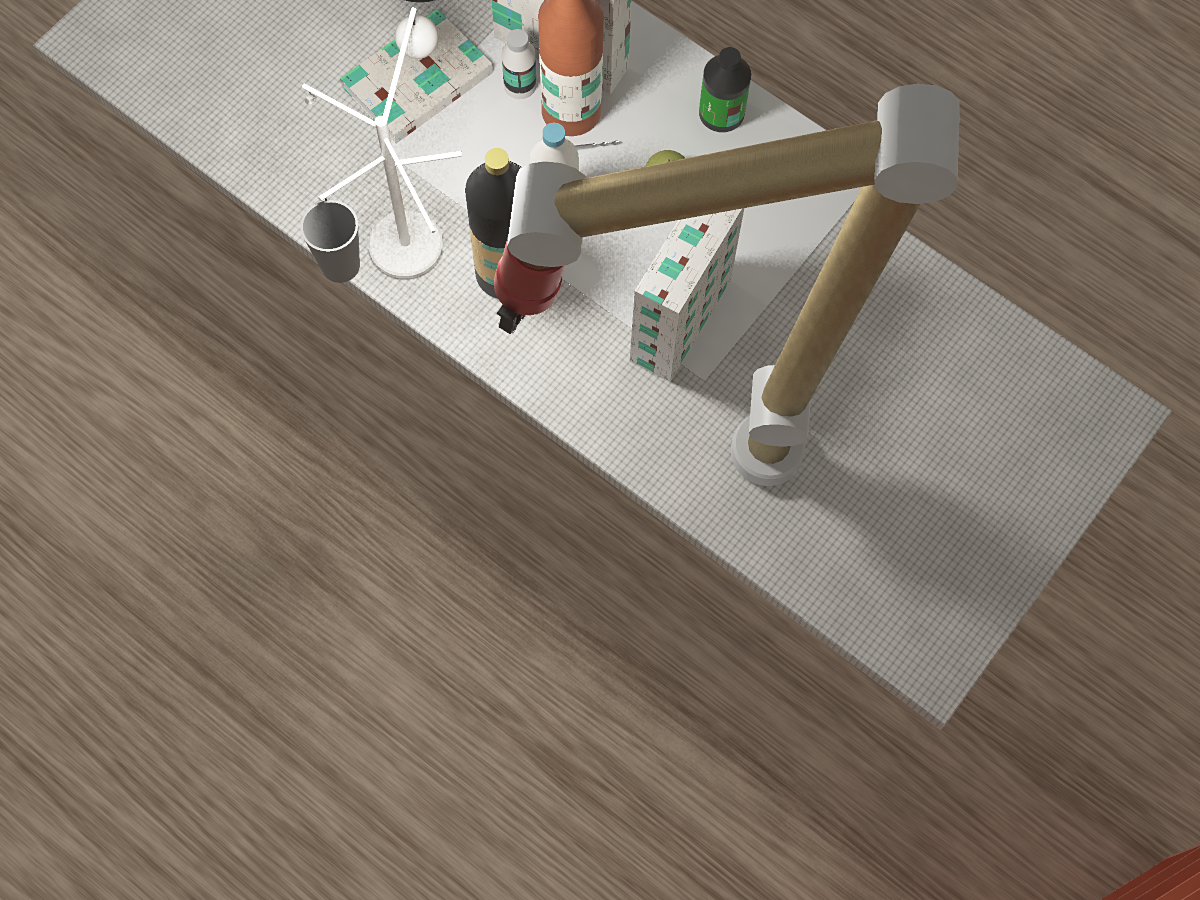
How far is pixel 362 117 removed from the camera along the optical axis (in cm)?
210.9

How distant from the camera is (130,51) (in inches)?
98.96

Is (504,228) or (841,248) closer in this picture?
(841,248)

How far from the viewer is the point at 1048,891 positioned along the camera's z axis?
2.75 metres

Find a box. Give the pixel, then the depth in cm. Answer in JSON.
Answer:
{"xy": [682, 290], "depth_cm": 214.1}

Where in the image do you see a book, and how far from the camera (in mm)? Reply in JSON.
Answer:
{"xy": [418, 79], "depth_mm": 2472}

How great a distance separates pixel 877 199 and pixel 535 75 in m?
0.99

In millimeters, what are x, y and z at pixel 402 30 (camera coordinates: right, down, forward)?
(-255, -543, 2194)

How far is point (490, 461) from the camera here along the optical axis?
300.5 cm

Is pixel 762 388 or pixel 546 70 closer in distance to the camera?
pixel 762 388

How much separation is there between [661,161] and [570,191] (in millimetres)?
724

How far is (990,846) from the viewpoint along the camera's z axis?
2.78 meters

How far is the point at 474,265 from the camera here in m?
2.35

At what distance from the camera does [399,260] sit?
2.38m

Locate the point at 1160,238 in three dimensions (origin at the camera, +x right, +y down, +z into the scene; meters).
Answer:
(1.050, -0.396, 3.180)

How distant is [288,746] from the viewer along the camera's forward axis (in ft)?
9.26

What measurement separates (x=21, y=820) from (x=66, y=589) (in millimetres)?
393

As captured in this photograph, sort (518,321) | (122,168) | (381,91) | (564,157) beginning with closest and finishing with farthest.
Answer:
(518,321), (564,157), (381,91), (122,168)

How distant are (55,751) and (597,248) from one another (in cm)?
126.2
